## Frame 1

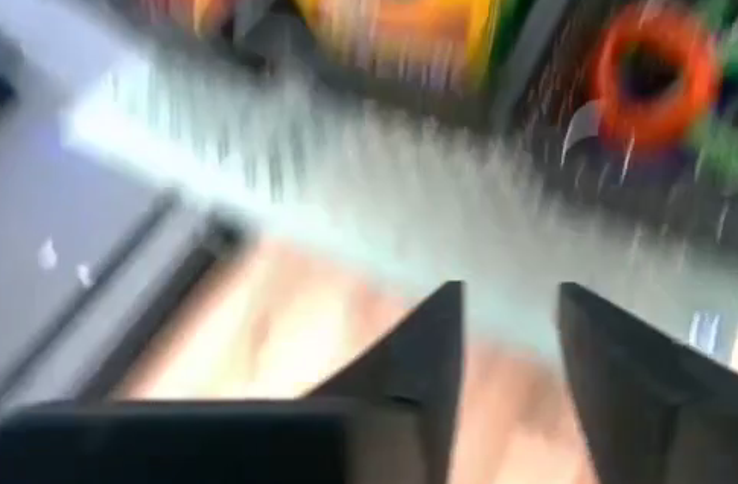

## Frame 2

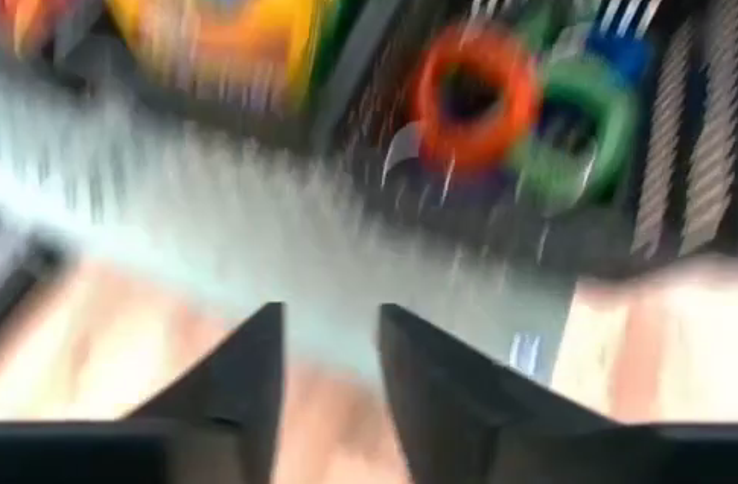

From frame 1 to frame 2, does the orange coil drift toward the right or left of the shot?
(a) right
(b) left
b
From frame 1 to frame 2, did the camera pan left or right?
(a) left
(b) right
b
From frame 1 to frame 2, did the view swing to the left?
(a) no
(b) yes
a
